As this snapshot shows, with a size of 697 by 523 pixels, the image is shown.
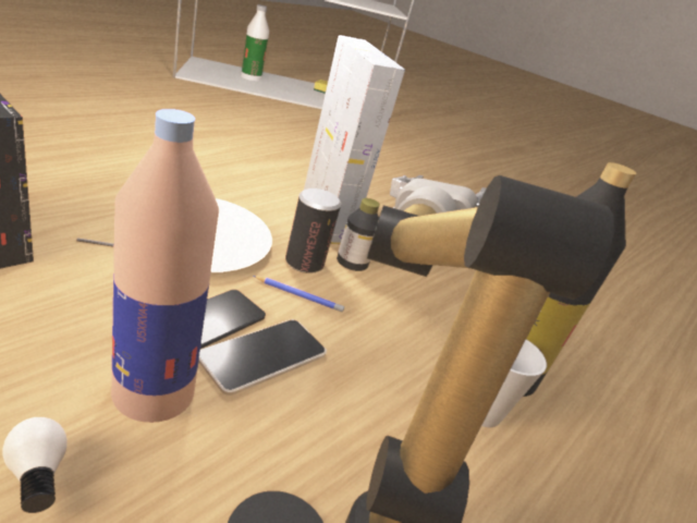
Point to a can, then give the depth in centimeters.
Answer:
[312,230], 79.0 centimeters

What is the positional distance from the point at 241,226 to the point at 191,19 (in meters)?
1.889

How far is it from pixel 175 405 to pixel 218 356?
0.097 meters

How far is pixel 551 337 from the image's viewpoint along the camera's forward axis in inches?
26.14

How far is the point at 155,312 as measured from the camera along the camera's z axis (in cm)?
45.2

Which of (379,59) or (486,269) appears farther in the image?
(379,59)

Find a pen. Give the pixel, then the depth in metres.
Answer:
(301,293), 0.773 metres

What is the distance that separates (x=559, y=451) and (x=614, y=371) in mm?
239

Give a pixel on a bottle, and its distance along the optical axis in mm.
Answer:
(161, 275), 433 mm

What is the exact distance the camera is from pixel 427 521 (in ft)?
1.348

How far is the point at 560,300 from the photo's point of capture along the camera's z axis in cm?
63.7

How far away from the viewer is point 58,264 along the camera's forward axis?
27.41 inches

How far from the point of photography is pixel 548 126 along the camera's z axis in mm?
2176

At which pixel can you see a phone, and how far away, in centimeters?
(260, 356), 63.9 centimeters

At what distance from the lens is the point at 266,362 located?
634 millimetres

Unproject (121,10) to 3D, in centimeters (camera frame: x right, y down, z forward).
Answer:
(-97.2, -107.5, 217.7)

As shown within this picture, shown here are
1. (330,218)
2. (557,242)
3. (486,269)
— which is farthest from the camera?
(330,218)

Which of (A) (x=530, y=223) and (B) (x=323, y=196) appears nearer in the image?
(A) (x=530, y=223)

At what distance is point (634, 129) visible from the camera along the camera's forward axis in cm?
256.9

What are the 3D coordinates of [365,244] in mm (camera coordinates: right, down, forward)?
(26, -27, 854)

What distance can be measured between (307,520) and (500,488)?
22.3 cm
